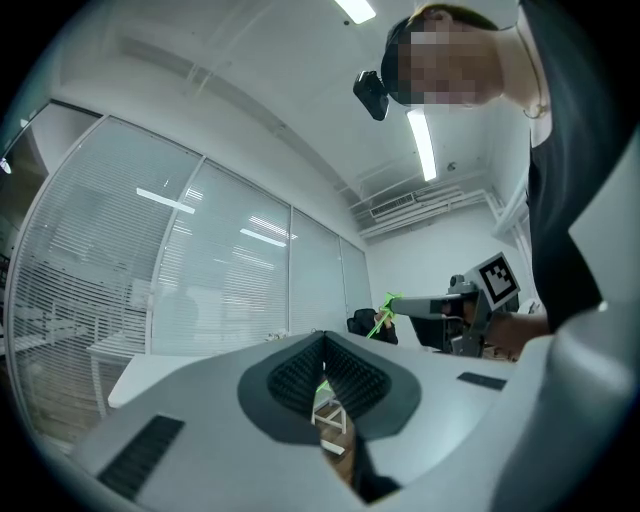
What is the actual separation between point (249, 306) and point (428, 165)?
287.1 centimetres

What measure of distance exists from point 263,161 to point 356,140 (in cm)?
152.8

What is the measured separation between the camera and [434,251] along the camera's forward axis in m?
2.737

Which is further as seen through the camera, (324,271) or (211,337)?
(324,271)

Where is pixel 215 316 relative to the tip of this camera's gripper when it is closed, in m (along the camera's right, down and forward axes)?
(-0.726, 0.365, 0.750)

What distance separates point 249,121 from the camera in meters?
1.526

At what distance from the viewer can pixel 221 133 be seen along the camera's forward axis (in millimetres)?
1157

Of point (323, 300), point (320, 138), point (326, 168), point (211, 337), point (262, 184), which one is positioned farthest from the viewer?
point (326, 168)

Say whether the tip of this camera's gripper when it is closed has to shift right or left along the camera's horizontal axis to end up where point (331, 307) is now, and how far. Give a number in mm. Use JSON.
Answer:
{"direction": "right", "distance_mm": 123}

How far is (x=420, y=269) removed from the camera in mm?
2797

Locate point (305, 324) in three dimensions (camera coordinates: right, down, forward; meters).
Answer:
(-0.163, 0.716, 1.465)

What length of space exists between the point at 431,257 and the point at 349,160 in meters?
2.525

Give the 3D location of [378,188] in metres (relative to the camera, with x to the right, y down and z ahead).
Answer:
(1.282, -1.499, 3.116)

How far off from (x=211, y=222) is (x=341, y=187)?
277.4 cm

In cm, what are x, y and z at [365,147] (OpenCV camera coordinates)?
(74.3, -181.9, 218.0)

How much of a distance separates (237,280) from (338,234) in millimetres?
1886

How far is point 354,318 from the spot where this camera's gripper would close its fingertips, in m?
2.018

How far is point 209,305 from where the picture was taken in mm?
852

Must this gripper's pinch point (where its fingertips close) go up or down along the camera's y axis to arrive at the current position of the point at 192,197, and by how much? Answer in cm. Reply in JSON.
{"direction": "up", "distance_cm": 49.0}

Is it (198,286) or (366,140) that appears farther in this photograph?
(366,140)

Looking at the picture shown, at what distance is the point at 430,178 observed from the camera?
2.020 m

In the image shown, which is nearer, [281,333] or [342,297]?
[281,333]

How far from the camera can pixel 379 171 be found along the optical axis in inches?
104.53

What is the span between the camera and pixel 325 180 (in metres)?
2.829

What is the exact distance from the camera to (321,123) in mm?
1785

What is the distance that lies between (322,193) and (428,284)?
8.897 feet

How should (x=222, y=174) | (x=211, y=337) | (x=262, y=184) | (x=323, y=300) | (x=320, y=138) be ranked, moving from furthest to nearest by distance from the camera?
(x=320, y=138), (x=323, y=300), (x=262, y=184), (x=222, y=174), (x=211, y=337)
